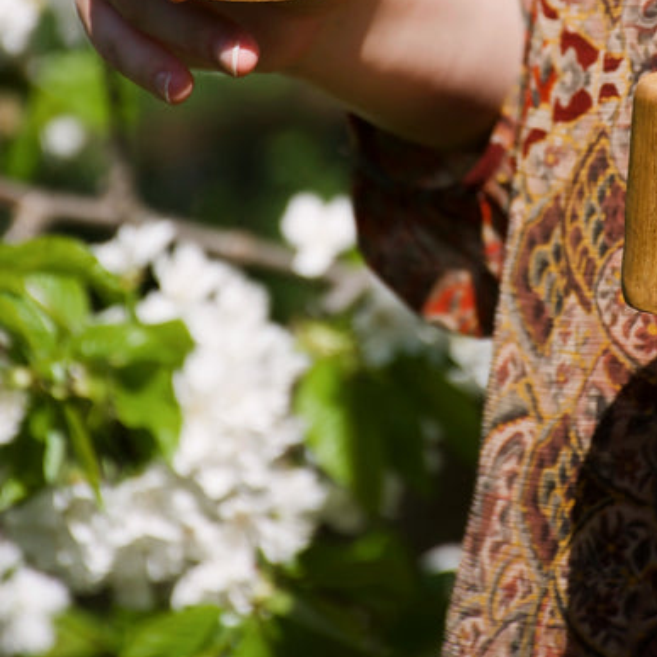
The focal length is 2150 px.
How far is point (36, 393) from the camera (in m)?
0.610
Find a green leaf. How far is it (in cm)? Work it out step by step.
Location: (343, 430)
Opposite edges: (320, 364), (374, 511)
Size in the image = sqrt((374 - 320)**2 + (511 - 364)**2) = 157 px
Actual size ~ 5.1 cm
Distance from the camera = focal length * actual size / size in the image = 2150 * 5.1 / 157 = 69.8 cm
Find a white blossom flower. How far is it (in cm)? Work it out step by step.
Location: (318, 231)
Opposite edges: (309, 277), (323, 199)
Size in the image = sqrt((323 - 309)**2 + (277 - 199)**2) = 79 px
Actual size ~ 2.8 cm
Distance from the camera = focal length * actual size / size in the image = 2150 * 2.8 / 79 = 76.2 cm
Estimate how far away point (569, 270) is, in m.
0.487
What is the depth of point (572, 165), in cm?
49.2
